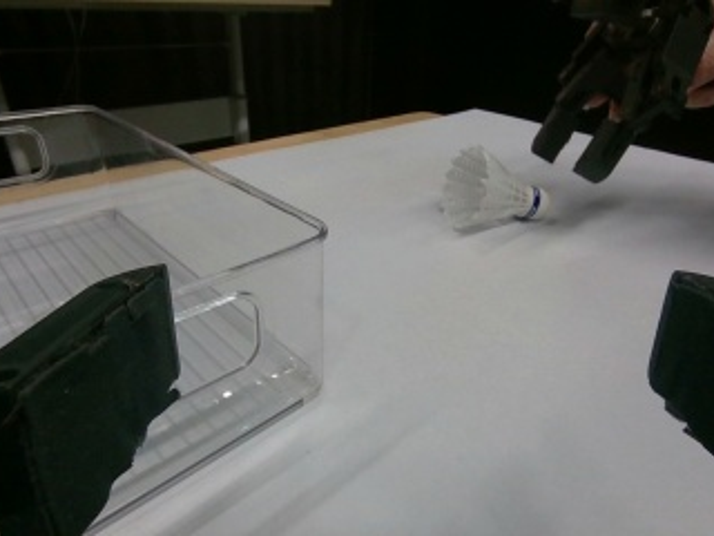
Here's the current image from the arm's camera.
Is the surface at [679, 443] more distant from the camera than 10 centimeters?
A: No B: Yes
B
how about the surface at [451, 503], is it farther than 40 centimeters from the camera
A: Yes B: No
B
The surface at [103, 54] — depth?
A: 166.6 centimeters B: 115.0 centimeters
A
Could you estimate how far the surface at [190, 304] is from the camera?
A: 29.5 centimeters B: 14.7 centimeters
B
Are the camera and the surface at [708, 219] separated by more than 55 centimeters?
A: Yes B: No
B
